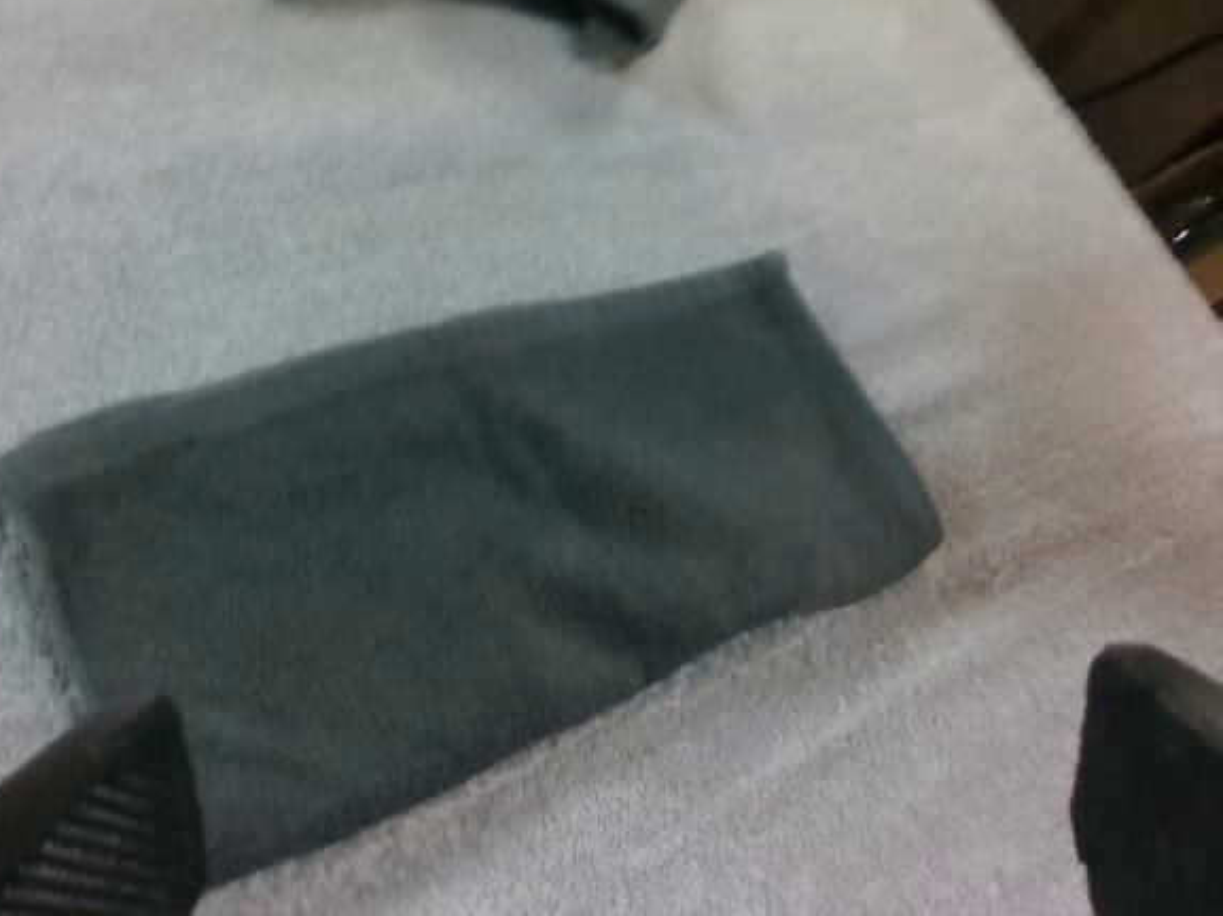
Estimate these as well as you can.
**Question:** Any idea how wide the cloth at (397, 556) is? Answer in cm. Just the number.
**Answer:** 13.1

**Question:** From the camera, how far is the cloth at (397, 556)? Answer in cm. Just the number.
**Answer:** 37.5

